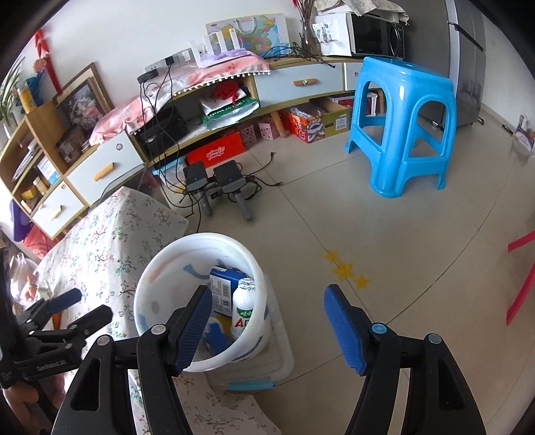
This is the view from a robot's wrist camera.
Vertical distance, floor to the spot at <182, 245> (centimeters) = 30.4
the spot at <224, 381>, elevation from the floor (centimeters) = 12.7
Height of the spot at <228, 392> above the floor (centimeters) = 11.3
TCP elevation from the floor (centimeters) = 39.6
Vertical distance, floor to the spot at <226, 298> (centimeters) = 21.3
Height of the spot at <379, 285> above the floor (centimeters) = 0.0
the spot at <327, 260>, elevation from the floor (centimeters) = 0.0
